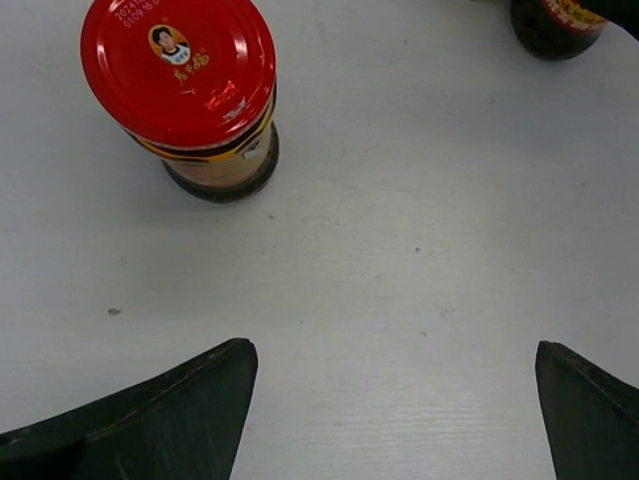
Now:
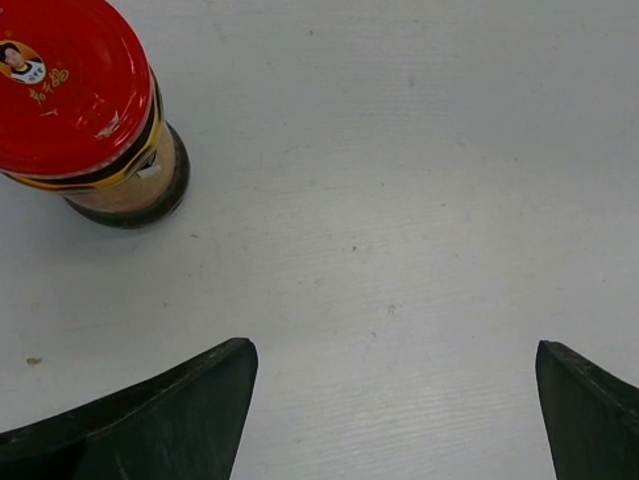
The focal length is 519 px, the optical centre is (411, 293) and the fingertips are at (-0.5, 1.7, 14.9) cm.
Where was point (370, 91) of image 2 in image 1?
[452, 104]
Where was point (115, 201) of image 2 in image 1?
[215, 176]
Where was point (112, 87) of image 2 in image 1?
[243, 76]
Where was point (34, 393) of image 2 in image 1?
[111, 342]
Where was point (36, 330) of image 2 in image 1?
[120, 283]
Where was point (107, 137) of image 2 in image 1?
[232, 119]
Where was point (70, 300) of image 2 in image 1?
[154, 260]
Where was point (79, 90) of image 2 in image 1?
[215, 74]
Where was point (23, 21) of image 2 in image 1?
[178, 10]
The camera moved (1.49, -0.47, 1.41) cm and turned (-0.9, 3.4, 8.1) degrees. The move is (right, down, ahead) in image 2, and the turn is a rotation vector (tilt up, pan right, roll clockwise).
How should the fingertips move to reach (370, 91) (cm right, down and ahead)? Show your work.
In image 1: (452, 104)
Lens distortion: small
Without the rotation = (452, 104) rotated by (0.9, -3.4, -8.1) degrees = (394, 93)
Shift in x = 394 − 370 = 24 px
Pixels from centre = 394 − 411 = -17 px
Depth = (focal length × move right − pixels from centre × move ahead) ÷ shift = (519 × 1.49 − (-17) × 1.41) ÷ 24 = (773.31 − (-23.97)) ÷ 24 = 797.28 ÷ 24 = 33.2 cm
Right of the camera = (x − centre x) × depth ÷ focal length = (370 − 411) × 33.2 ÷ 519 = -2.6 cm
Down from the camera = (y − centre y) × depth ÷ focal length = (91 − 293) × 33.2 ÷ 519 = -12.9 cm
Offset = (right, down, depth) − fingertips = (-2.6, -12.9, 33.2) − (-0.5, 1.7, 14.9) = (-2.1, -14.6, 18.3) cm
Between the fingers? no
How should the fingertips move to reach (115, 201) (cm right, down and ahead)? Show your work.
In image 1: (215, 176)
Lens distortion: small
Without the rotation = (215, 176) rotated by (0.9, -3.4, -8.1) degrees = (163, 196)
Shift in x = 163 − 115 = 48 px
Pixels from centre = 163 − 411 = -248 px
Depth = (focal length × move right − pixels from centre × move ahead) ÷ shift = (519 × 1.49 − (-248) × 1.41) ÷ 48 = (773.31 − (-349.68)) ÷ 48 = 1122.99 ÷ 48 = 23.4 cm
Right of the camera ≈ -13.6 cm
Down from the camera ≈ -4.2 cm
Offset = (right, down, depth) − fingertips = (-13.6, -4.2, 23.4) − (-0.5, 1.7, 14.9) = (-13.1, -5.9, 8.5) cm
Between the fingers? no
